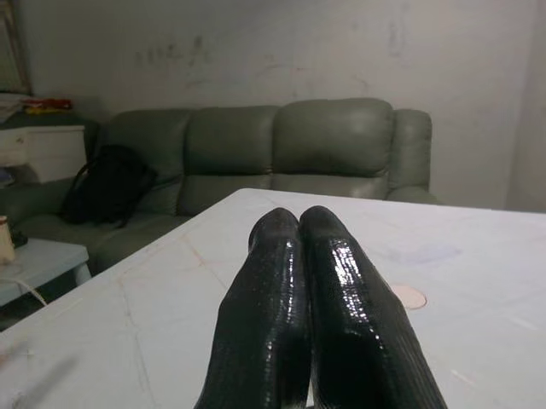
Measured in 3D, the distance from pixel column 64, row 365 to pixel column 160, row 395 is 10.1 centimetres.
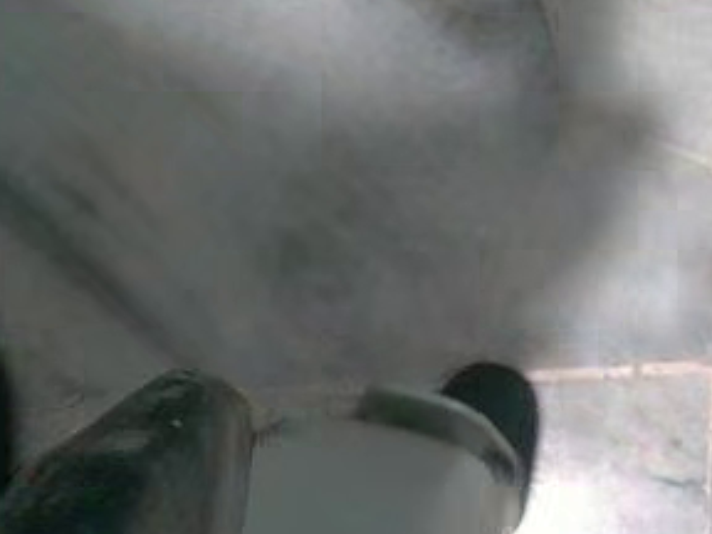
Measured in 3D, the distance from pixel column 634, row 33 to pixel column 705, row 23 is 4.5 centimetres.
